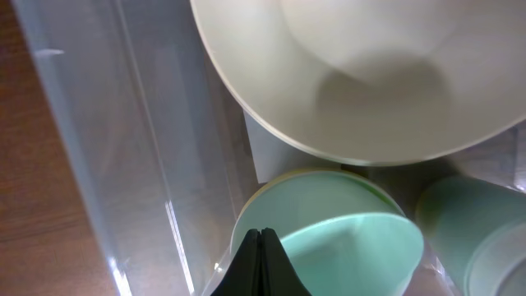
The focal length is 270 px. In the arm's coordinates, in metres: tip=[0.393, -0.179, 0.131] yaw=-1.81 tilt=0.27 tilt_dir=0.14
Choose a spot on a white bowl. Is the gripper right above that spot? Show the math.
White bowl: pixel (380, 81)
Going straight down, the gripper lands at: (279, 156)
Gap right in the picture ≈ 0.072 m
Gap up in the picture ≈ 0.062 m
Picture right, in the arm's axes = (cos(yaw), sin(yaw)) = (cos(-1.81), sin(-1.81)) = (-0.237, -0.972)
Picture up, in the arm's axes = (-sin(yaw), cos(yaw)) = (0.972, -0.237)
Move = gap right × picture right + gap up × picture up = 0.072 × (-0.237, -0.972) + 0.062 × (0.972, -0.237) = (0.043, -0.085) m
Goal = tip + move = (0.393, -0.179) + (0.043, -0.085) = (0.436, -0.264) m
Distance to move = √(0.043² + (-0.085)²) = 0.095 m
Lined up (within 0.02 m)? 0.095 ≥ 0.02, so no
